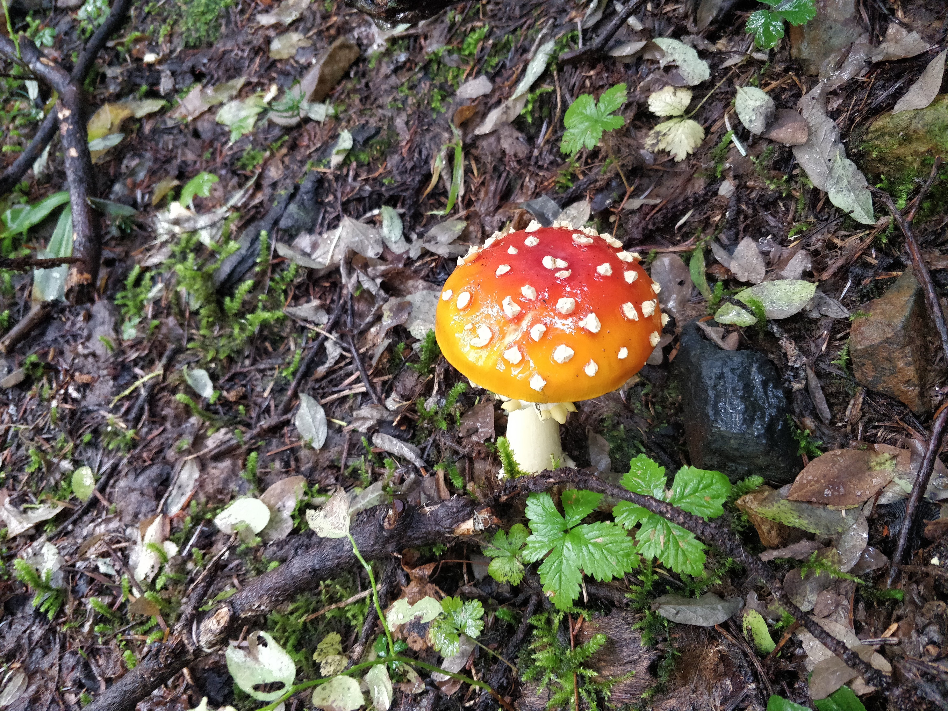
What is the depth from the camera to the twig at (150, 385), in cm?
49.5
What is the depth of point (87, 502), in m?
0.376
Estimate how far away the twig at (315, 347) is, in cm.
47.8
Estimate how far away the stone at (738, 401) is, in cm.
39.2
